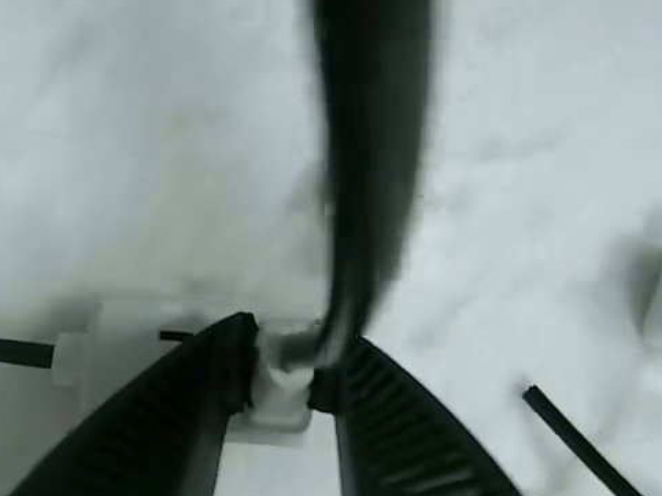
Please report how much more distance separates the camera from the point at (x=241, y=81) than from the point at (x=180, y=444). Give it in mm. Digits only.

68

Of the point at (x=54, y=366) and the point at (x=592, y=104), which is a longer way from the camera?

point at (x=592, y=104)

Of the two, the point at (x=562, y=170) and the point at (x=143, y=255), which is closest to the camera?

point at (x=143, y=255)

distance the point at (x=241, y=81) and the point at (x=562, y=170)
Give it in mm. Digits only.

89

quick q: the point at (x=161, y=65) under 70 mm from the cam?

no

